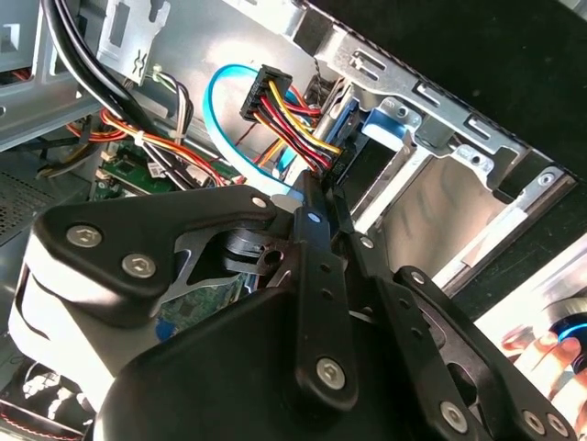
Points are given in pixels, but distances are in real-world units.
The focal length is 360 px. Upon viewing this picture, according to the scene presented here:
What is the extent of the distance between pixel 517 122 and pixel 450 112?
21 mm

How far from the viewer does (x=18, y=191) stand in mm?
309

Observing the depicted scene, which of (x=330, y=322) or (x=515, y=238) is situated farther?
(x=515, y=238)

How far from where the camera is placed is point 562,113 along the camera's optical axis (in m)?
0.115

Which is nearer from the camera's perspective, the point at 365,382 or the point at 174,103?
the point at 365,382

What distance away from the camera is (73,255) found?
0.226ft

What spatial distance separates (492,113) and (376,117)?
0.039 meters

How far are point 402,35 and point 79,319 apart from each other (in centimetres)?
11.4

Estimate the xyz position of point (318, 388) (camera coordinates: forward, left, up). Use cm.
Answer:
(6.1, -0.4, -2.9)

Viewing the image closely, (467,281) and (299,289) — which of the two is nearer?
(299,289)

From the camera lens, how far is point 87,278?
67 mm

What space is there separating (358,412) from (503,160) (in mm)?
112

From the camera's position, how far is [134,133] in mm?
220

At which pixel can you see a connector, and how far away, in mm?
(267, 92), 154 mm

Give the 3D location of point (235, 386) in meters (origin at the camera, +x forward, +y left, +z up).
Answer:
(0.063, 0.010, -0.029)

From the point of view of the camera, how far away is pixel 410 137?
0.143m

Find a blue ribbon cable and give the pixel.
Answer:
(207, 107)

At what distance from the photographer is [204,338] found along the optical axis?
0.069 m

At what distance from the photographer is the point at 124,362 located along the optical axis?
2.56 inches
